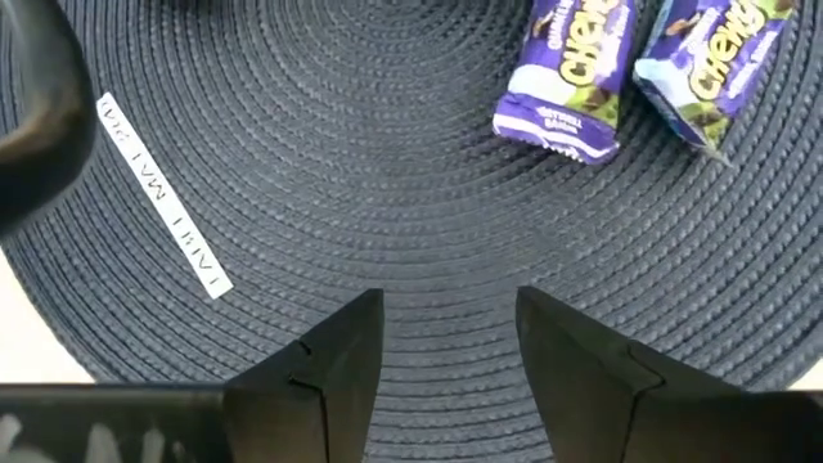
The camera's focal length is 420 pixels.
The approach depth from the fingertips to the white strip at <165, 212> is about 57 mm.
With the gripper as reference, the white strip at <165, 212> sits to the left.
